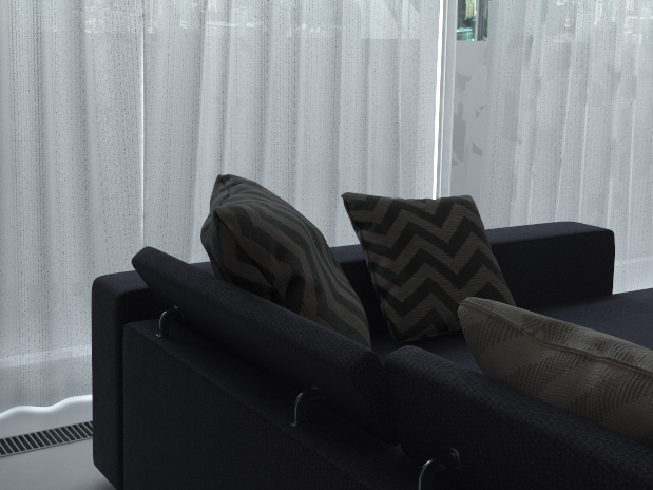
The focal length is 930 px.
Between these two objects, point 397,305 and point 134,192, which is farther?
point 134,192

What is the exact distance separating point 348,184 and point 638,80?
144 centimetres

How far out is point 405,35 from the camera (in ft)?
10.4

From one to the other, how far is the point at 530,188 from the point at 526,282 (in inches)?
33.9

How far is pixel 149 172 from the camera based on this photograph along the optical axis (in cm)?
272

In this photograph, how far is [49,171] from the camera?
2.54 m

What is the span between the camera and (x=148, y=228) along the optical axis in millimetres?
2754

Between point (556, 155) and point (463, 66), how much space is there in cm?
49

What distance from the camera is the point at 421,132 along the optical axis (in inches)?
129

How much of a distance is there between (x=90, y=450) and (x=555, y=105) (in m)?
2.13

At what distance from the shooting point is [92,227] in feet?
8.58

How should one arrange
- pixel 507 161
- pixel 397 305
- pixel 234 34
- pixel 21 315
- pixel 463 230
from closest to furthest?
1. pixel 397 305
2. pixel 463 230
3. pixel 21 315
4. pixel 234 34
5. pixel 507 161

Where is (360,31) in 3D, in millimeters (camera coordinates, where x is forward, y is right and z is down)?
(3048, 112, -706)

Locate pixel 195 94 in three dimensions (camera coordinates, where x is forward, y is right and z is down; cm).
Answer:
(271, -39, -44)

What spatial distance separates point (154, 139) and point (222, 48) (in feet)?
1.14

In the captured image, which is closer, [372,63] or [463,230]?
[463,230]

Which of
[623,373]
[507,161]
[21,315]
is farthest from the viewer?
[507,161]

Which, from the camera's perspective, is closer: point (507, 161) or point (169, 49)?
point (169, 49)

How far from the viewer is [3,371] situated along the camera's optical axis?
2582 millimetres

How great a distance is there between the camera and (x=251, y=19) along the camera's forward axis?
9.24 ft

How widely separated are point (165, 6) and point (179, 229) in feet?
2.18

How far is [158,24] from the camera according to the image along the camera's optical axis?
2.65m

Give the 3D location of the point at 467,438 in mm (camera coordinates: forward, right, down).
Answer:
(1240, 181, 248)
